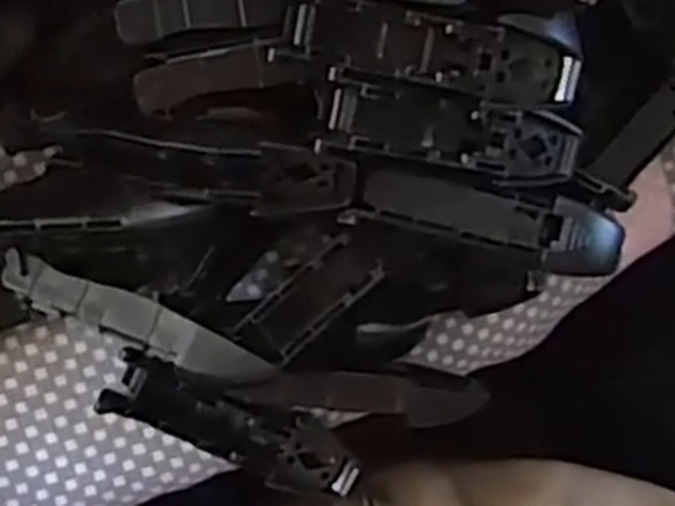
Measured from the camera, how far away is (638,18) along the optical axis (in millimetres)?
266

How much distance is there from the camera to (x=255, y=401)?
0.261 metres

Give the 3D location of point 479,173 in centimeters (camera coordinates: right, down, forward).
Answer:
(3.3, -1.8, 23.7)

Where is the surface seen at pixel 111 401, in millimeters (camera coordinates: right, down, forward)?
(-58, 38, 263)

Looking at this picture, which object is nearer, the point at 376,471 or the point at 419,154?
the point at 419,154

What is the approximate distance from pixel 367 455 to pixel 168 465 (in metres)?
0.093

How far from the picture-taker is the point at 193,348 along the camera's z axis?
0.759 feet

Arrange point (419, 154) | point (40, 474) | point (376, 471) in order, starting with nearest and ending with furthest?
1. point (419, 154)
2. point (40, 474)
3. point (376, 471)

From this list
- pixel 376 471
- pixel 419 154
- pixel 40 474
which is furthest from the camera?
pixel 376 471

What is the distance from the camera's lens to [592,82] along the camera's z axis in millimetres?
265

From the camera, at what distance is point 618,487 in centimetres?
31.0

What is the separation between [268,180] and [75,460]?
9.5 centimetres

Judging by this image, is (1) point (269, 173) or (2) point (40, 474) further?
(2) point (40, 474)

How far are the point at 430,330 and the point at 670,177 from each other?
0.269 feet

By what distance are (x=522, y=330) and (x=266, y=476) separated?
83 mm

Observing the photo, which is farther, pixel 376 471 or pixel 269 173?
pixel 376 471

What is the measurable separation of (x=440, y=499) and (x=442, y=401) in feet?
0.239

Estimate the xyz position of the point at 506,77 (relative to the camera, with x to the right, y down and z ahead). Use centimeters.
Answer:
(3.8, -3.9, 23.1)

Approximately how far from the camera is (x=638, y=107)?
268mm

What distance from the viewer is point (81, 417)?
26.9cm

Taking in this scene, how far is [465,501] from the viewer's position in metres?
0.324

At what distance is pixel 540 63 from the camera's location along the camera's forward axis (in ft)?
0.762
